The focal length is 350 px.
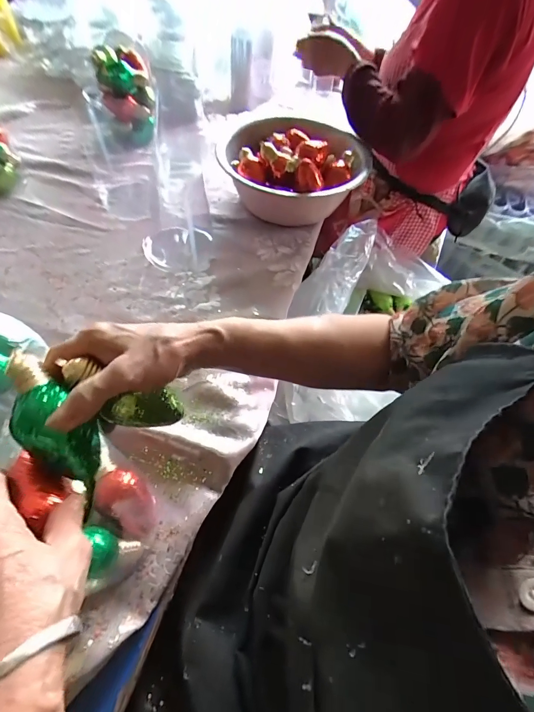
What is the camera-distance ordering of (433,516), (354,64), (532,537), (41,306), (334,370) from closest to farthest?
1. (433,516)
2. (532,537)
3. (334,370)
4. (41,306)
5. (354,64)

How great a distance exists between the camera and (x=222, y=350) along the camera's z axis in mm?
288

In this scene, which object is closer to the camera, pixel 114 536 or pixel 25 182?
pixel 114 536

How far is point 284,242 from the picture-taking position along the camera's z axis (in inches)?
26.66

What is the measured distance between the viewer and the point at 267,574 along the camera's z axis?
31.2 centimetres

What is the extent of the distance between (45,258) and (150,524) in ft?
1.613

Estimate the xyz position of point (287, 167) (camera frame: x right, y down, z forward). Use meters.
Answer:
(0.037, -0.332, 0.623)

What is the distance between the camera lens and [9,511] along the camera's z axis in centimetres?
19.8

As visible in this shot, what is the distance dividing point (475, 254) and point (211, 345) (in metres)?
1.387

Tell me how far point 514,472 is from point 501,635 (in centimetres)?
6.7

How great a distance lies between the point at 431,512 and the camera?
128 millimetres

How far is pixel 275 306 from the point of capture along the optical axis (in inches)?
23.01

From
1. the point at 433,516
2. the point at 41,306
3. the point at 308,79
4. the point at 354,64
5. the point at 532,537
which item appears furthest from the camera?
the point at 308,79

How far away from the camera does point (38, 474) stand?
0.255 metres

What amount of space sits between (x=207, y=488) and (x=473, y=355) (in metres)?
0.316

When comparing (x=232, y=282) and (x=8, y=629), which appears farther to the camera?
(x=232, y=282)

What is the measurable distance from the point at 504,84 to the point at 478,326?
0.697 metres

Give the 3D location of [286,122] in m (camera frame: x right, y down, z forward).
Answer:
(0.042, -0.491, 0.746)

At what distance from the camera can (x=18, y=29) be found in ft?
3.521

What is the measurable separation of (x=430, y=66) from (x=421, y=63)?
0.123 ft

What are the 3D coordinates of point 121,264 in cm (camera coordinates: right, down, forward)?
(-25.6, -16.0, 62.1)

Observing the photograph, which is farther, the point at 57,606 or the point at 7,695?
the point at 57,606

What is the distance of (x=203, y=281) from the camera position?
607 mm
